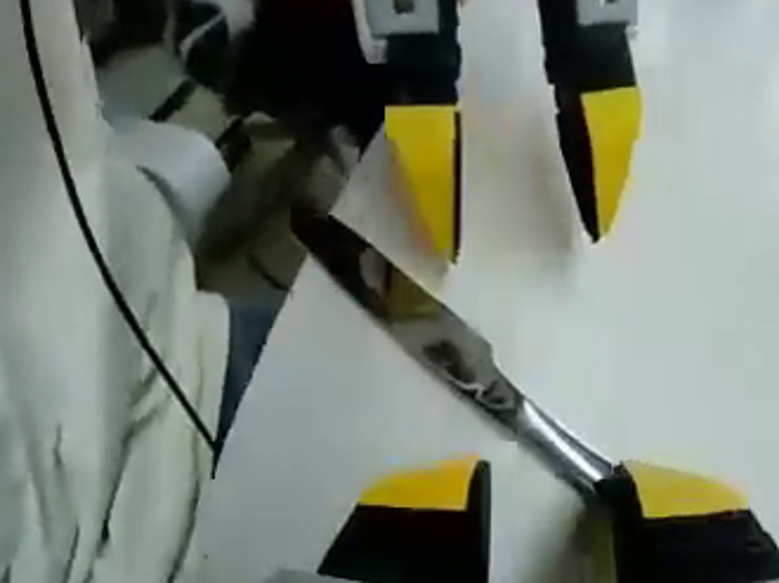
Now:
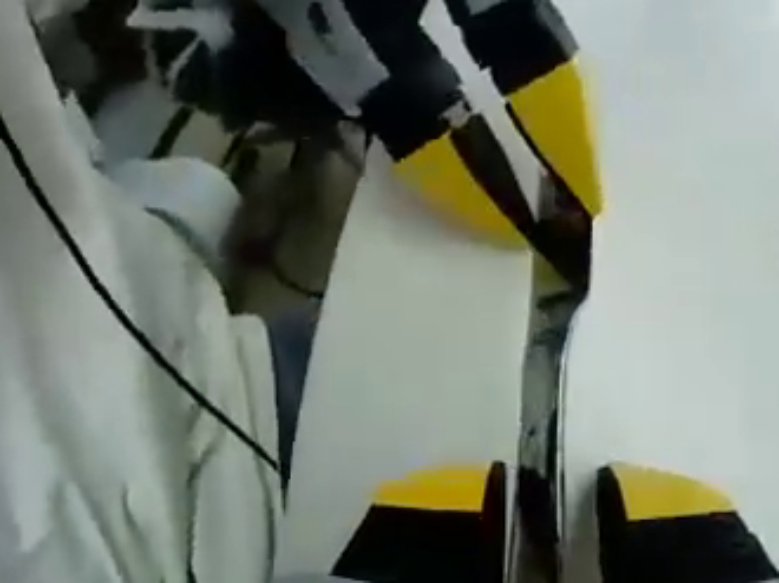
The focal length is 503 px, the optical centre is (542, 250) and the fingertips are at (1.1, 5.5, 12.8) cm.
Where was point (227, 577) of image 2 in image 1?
[144, 538]
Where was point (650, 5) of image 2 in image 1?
[656, 66]
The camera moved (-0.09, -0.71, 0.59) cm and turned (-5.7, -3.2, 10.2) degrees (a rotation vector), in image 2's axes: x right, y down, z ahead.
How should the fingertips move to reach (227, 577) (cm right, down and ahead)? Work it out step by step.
In image 1: (144, 538)
Lens distortion: too large to triangulate
Estimated depth: about 20.0 cm
Right of the camera: about -18.3 cm
Down from the camera: about 19.0 cm
Offset = (right, down, depth) - fingertips = (-18.3, 19.0, 20.0) - (1.1, 5.5, 12.8) = (-19.4, 13.5, 7.2) cm
Between the fingers? no
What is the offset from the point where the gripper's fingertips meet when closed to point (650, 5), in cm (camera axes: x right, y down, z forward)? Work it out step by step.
In image 1: (656, 66)
Lens distortion: too large to triangulate
Estimated depth: about 26.6 cm
Right of the camera: about 6.3 cm
Down from the camera: about -14.4 cm
Offset = (right, down, depth) - fingertips = (6.3, -14.4, 26.6) - (1.1, 5.5, 12.8) = (5.2, -19.9, 13.8) cm
Between the fingers? no
